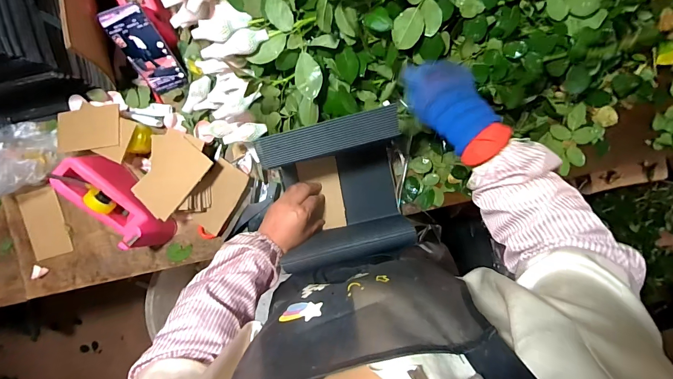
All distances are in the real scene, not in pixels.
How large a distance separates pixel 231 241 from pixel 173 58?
1.208ft

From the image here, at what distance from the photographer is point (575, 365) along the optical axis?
0.217m

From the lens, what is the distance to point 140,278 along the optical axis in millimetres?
1654

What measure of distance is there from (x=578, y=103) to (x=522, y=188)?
391mm

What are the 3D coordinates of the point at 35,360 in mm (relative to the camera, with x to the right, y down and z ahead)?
(-1562, 886, 1753)

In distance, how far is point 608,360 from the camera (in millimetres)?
222

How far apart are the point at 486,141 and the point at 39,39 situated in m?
0.670

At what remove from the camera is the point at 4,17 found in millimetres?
473

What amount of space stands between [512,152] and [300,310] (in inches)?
12.14

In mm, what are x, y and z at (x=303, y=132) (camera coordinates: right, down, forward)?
(-49, -84, 496)

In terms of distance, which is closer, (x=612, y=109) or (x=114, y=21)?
(x=114, y=21)

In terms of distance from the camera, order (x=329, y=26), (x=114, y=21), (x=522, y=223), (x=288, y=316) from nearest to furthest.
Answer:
(x=288, y=316)
(x=522, y=223)
(x=329, y=26)
(x=114, y=21)

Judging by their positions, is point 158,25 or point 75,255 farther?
point 75,255

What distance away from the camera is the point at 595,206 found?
1076 mm

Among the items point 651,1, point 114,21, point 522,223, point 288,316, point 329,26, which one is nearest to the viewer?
point 288,316

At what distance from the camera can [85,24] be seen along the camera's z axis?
541mm

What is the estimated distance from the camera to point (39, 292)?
710 millimetres

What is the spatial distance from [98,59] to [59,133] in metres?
0.195

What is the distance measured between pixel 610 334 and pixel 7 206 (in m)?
0.996

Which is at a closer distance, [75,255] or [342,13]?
[342,13]

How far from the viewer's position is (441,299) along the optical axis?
1.061ft

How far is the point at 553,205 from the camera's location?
384mm

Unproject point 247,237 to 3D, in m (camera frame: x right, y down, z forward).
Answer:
(-0.146, 0.079, 0.554)
